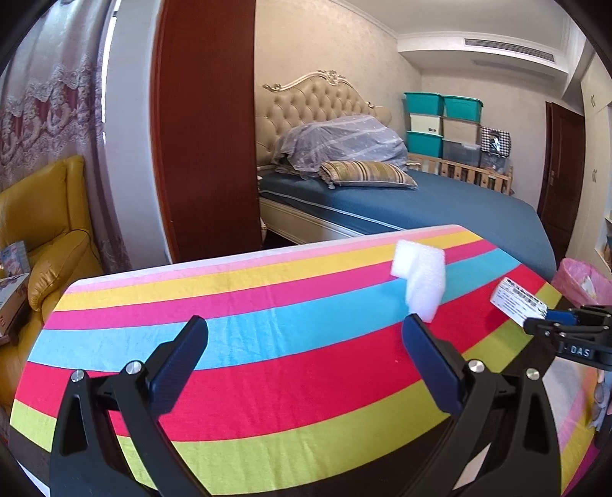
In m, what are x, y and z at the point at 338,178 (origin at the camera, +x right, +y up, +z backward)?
(0.175, 0.396, -1.223)

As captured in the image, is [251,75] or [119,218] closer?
[251,75]

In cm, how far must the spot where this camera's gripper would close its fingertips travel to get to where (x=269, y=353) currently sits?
8.7

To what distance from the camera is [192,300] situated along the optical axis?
25.0 centimetres

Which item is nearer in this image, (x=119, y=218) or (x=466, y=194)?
(x=119, y=218)

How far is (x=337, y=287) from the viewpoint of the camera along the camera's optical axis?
276 mm

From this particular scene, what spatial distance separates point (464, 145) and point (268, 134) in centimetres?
256.0

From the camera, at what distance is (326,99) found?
190.6 cm

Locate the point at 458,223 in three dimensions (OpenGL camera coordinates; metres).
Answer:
(0.623, 0.118, -0.821)

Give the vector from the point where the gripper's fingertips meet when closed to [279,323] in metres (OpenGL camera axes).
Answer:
(-0.026, -0.035, -0.094)

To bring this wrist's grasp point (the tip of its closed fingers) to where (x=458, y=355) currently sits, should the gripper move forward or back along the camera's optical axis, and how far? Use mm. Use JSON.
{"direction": "back", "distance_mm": 60}

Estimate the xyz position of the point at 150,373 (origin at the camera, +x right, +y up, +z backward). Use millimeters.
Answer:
(-55, -43, -62)

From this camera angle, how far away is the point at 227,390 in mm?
155

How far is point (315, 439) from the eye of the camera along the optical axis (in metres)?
0.122

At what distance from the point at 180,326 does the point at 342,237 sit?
1104mm

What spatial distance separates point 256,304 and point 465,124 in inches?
135.11

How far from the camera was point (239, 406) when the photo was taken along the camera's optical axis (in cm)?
14.3

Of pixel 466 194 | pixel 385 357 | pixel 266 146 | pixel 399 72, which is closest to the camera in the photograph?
pixel 385 357

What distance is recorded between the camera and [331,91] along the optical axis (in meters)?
1.903

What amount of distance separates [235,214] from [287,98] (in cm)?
159.1

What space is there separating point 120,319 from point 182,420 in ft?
0.525

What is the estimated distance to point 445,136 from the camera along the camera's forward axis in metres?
2.570

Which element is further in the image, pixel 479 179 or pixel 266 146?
pixel 479 179

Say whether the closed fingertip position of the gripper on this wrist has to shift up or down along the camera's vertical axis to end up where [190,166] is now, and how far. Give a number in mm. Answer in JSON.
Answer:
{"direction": "up", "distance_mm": 237}

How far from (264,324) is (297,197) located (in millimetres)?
1318

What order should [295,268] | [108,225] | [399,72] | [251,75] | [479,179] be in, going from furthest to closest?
[399,72]
[479,179]
[108,225]
[251,75]
[295,268]

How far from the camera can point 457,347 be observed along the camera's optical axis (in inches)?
7.11
